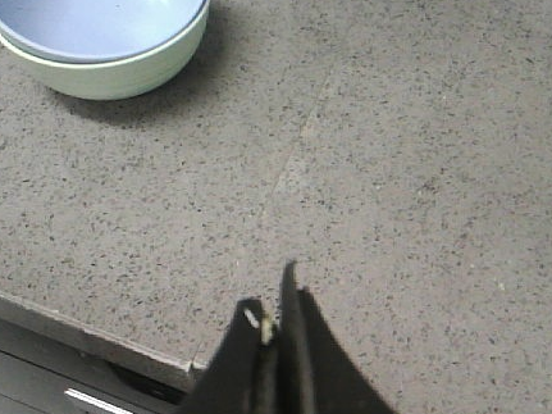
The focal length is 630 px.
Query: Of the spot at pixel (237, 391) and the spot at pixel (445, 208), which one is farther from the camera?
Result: spot at pixel (445, 208)
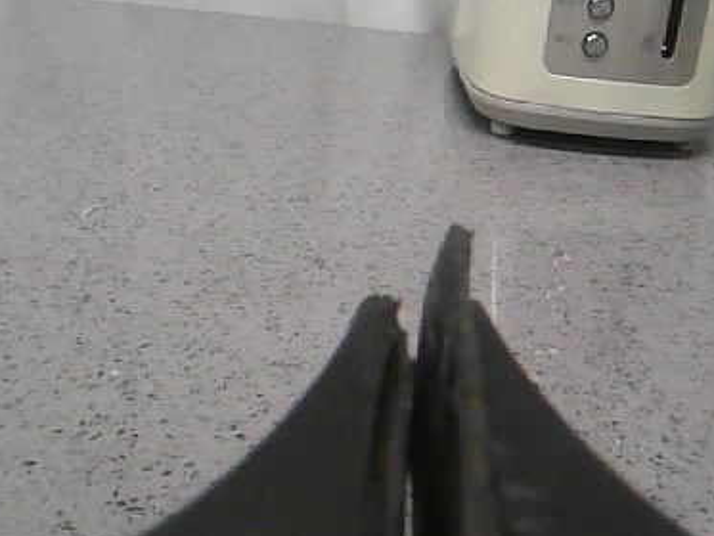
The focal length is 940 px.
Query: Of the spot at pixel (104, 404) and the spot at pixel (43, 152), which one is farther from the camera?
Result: spot at pixel (43, 152)
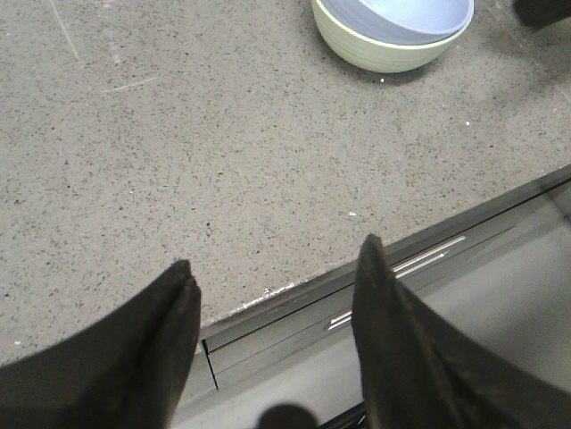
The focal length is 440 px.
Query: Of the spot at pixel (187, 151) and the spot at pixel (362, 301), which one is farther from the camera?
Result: spot at pixel (187, 151)
